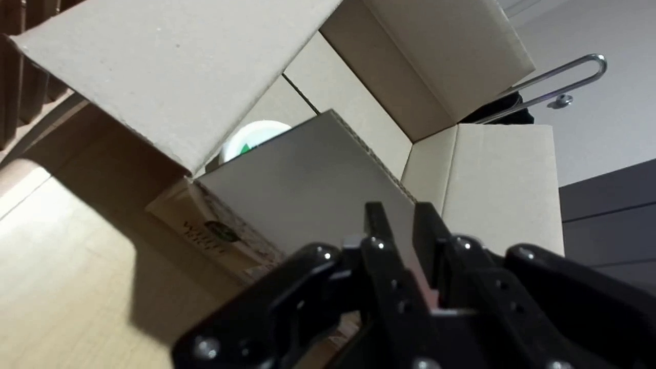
> Does pixel (47, 66) appear closer to the camera than pixel (537, 132) in this picture? Yes or no?
yes
> Please tell me the depth of pixel (192, 106) as seen from the camera.
~0.289 meters
> From where this photo was taken, how far away is pixel (234, 215)?
~0.282 meters
> How far does pixel (16, 56) lie from the point of view of this shot?
~0.351 meters
> Estimate the distance that separates pixel (234, 215) and pixel (153, 260).
~0.102 meters
> Please compute the straight-line distance between pixel (16, 56) and pixel (192, 106).
~0.206 meters
